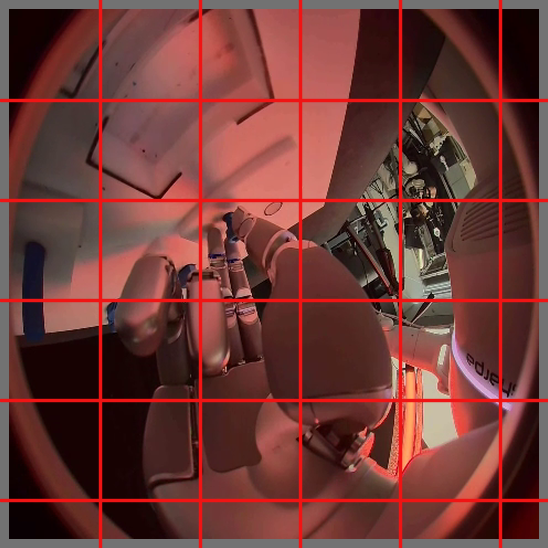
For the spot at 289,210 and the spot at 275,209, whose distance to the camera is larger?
spot at 289,210
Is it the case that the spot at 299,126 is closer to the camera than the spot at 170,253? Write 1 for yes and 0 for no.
1
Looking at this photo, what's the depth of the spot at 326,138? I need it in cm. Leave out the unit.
10.5
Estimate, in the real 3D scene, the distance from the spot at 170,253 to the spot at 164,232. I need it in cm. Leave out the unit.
2.8
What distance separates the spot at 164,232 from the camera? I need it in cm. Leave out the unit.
10.5
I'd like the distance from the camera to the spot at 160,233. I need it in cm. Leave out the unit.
10.3
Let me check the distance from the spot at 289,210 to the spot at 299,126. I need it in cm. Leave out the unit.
10.9
